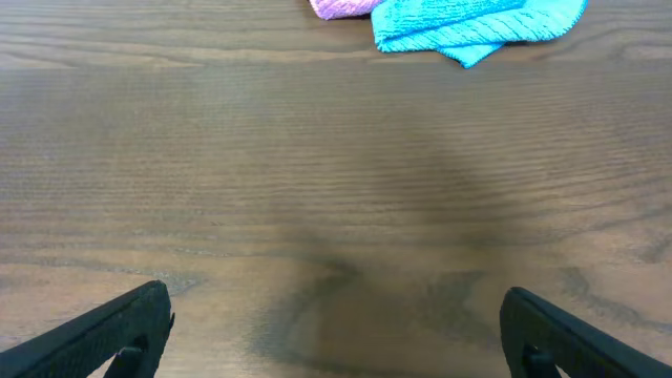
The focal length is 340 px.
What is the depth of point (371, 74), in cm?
27.7
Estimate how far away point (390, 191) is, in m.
0.22
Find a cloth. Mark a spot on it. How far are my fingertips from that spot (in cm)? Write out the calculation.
Where the fingertips would meet: pixel (332, 312), depth ~ 9.5 cm
Cloth: pixel (463, 27), depth ~ 27.9 cm
Ahead = object depth - fingertip depth = 27.9 - 9.5 = 18.4 cm
Right of the fingertips ~ 10.8 cm
Down from the fingertips ~ -16.6 cm
Distance = sqrt(ahead**2 + right**2 + down**2) = sqrt(18.4**2 + 10.8**2 + (-16.6)**2) = 27.0 cm
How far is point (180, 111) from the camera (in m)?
0.26
